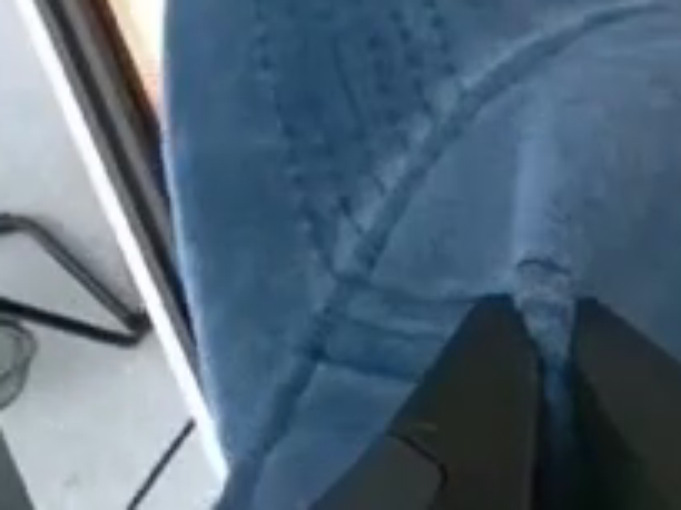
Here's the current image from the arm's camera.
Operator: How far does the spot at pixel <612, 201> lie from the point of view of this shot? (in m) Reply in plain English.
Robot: The camera is 0.114 metres from the spot at pixel <612, 201>.
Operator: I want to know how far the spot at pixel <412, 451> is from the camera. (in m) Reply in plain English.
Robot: That's 0.073 metres.
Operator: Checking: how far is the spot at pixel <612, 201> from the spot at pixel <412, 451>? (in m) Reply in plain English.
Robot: The distance is about 0.051 metres.
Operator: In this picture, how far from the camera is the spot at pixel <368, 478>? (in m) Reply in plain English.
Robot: The camera is 0.070 metres from the spot at pixel <368, 478>.
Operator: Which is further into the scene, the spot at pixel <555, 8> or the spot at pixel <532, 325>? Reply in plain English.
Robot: The spot at pixel <555, 8> sits farther back.
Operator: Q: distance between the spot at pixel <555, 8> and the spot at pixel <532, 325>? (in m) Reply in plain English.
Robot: Around 0.053 metres.
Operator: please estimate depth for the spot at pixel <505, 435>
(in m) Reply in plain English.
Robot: 0.075 metres or so.
